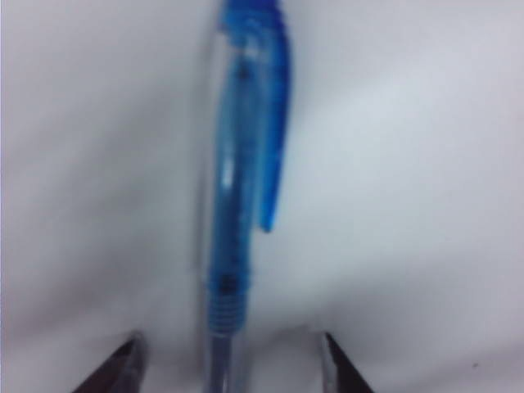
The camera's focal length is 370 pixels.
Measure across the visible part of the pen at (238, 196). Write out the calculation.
Physical size ≈ 1.5 cm
Endpoints: (213, 195), (277, 198)
Apparent size = √((277 − 213)² + (198 − 195)²) = 64 px
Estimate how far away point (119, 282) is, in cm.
10.0
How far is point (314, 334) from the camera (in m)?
0.104
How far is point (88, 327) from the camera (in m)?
0.106
